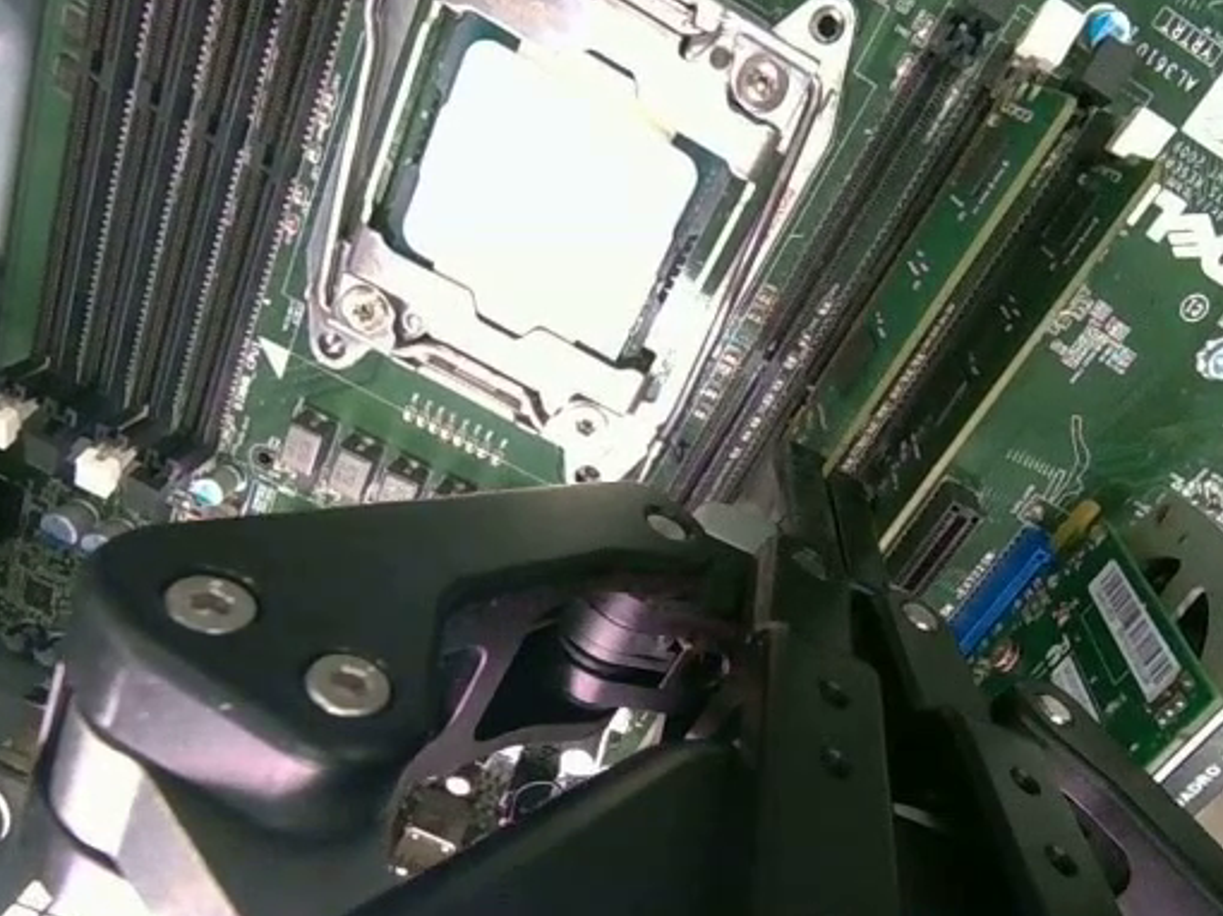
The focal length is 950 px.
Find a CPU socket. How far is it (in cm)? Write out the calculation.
Location: (569, 173)
Edge pixels: (338, 147), (767, 251)
Span in pixels = sqrt((767 - 338)^2 + (251 - 147)^2) = 441 px
Physical span ≈ 7.8 cm
Depth = focal length * physical span / span in pixels = 950 * 7.8 / 441 = 16.8 cm
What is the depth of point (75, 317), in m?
0.18
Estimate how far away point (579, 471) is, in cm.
19.5
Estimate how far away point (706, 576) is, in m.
0.12
